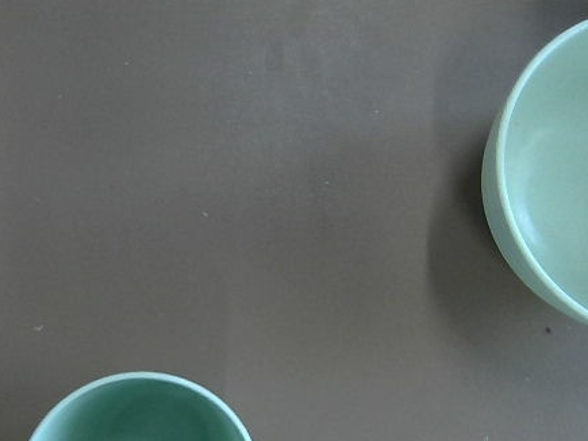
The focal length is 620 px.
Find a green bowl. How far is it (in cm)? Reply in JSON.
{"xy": [575, 146], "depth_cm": 29.1}
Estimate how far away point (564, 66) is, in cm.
26.2
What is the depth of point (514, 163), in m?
0.287
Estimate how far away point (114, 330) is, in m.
0.285
